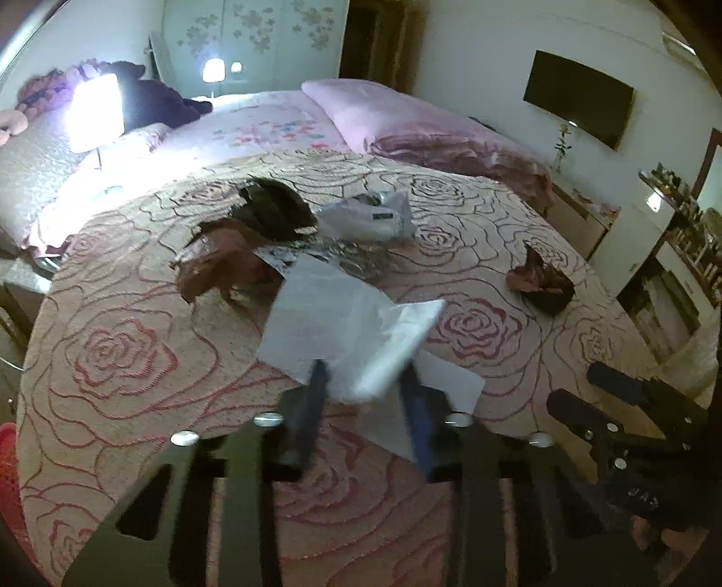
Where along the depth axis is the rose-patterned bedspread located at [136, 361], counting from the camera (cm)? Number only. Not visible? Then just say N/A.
11.8
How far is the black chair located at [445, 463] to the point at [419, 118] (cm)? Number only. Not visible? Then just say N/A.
N/A
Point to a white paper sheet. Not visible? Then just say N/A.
[343, 316]
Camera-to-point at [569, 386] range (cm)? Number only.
15.5
